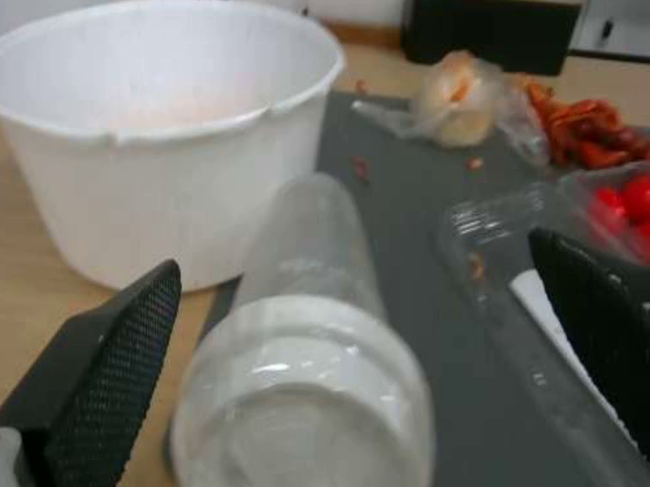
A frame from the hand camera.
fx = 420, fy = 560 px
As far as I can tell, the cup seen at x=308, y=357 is one hundred twenty millimetres from the camera.
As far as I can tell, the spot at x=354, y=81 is five hundred forty millimetres from the camera.
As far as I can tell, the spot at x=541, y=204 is three hundred thirty-one millimetres from the camera.
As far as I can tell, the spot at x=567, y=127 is four hundred twenty-four millimetres from the camera.
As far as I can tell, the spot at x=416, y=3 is five hundred seventy millimetres from the camera.
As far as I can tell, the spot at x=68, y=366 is seventy-five millimetres from the camera.
